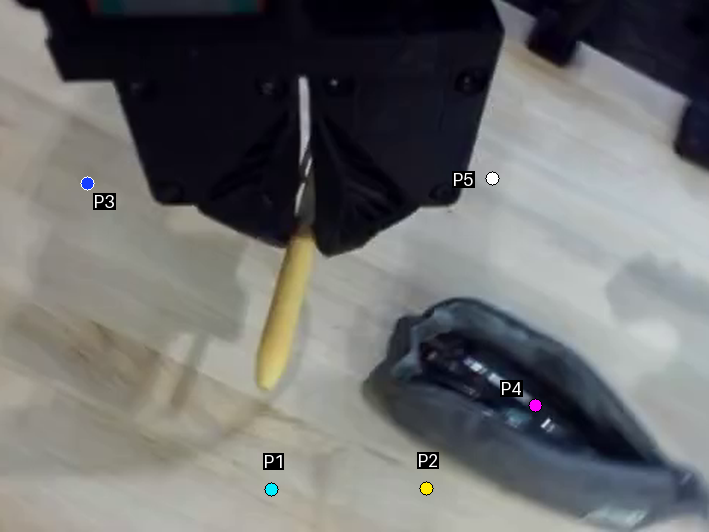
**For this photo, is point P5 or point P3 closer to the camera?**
Point P3.

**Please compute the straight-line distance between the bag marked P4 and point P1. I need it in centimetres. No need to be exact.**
20 cm.

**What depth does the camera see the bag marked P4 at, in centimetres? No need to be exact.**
40 cm.

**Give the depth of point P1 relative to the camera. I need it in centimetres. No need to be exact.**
38 cm.

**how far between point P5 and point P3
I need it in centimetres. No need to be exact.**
34 cm.

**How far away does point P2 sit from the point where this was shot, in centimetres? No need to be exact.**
40 cm.

